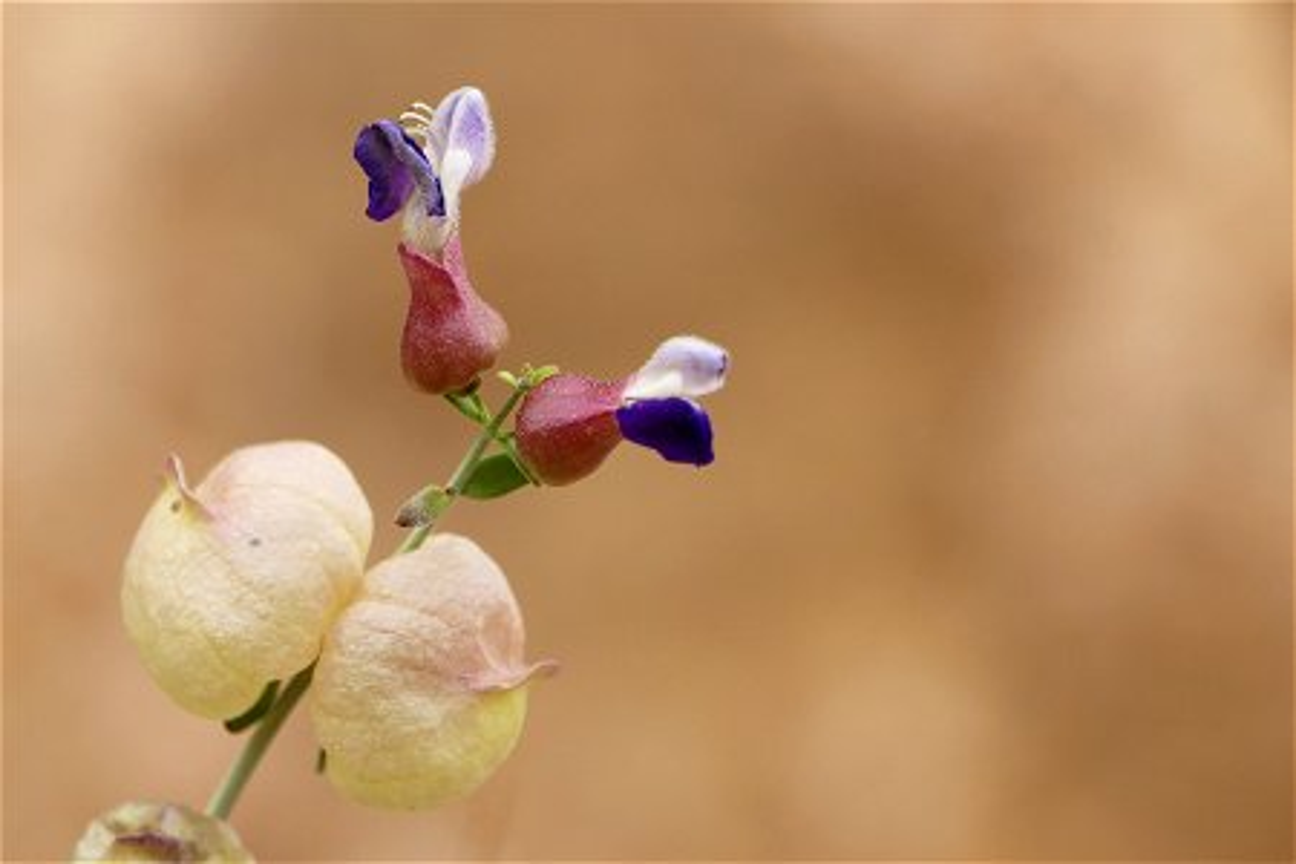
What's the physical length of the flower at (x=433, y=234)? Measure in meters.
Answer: 0.016
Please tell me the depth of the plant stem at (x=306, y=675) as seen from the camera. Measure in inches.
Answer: 6.5
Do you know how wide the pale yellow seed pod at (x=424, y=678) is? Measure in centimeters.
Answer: 1.2
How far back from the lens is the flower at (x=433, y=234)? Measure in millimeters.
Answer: 160
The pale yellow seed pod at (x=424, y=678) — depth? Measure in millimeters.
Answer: 161
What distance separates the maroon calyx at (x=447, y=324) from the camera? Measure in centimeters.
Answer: 15.6
